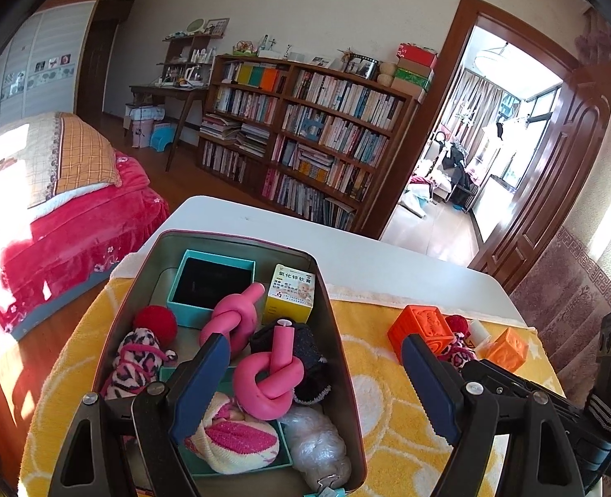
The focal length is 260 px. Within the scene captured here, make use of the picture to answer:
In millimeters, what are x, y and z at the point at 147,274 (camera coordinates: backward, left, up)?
(-212, 153, -23)

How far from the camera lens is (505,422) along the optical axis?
0.05 meters

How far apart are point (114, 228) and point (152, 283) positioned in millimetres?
955

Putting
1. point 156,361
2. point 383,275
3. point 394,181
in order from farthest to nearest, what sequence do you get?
point 394,181 > point 383,275 > point 156,361

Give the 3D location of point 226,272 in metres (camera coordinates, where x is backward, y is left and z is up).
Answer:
(-0.270, 0.087, -0.026)

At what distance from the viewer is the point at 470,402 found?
0.190ft

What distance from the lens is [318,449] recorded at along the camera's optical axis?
133 mm

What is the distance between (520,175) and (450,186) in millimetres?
1306

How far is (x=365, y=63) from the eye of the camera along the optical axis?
4.193 ft

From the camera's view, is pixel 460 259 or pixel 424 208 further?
pixel 424 208

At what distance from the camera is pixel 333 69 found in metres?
1.44

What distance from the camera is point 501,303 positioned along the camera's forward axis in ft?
1.52

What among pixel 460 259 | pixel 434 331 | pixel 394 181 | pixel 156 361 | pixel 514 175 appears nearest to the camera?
pixel 156 361

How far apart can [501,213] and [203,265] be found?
162.82 inches

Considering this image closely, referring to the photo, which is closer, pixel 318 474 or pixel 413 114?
pixel 318 474

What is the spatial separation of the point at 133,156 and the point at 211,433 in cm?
287.7

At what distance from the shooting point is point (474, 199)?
394.4cm

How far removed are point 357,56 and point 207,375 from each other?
1.80m

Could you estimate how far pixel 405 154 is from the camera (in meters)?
1.50

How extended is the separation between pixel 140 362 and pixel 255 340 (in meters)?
0.10

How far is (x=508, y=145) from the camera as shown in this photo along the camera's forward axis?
6.888 ft

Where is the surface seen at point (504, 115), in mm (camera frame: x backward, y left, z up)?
(-3267, -3748, 2660)
